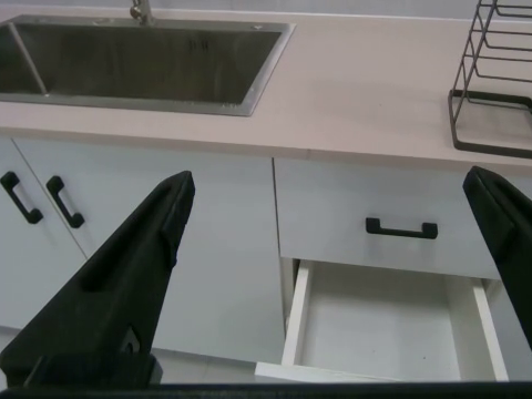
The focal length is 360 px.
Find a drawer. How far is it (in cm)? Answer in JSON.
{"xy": [389, 325], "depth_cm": 69.7}
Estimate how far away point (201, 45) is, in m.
0.803
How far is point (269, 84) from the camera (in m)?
0.570
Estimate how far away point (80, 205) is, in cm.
57.5
